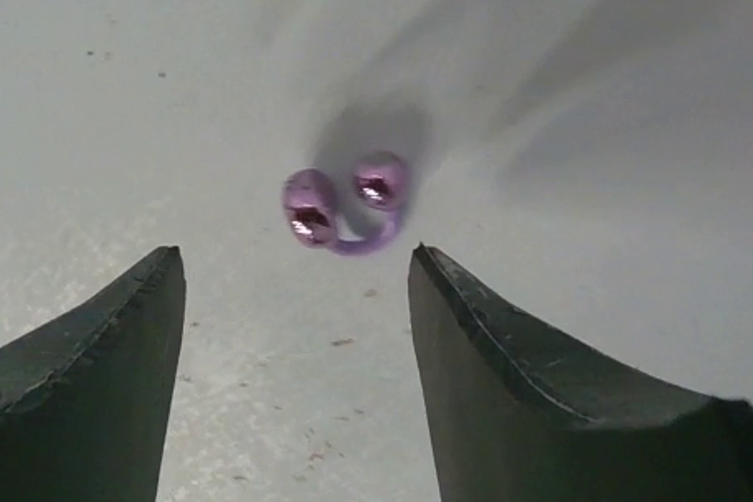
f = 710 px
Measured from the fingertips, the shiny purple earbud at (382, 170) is 3.3 cm away.
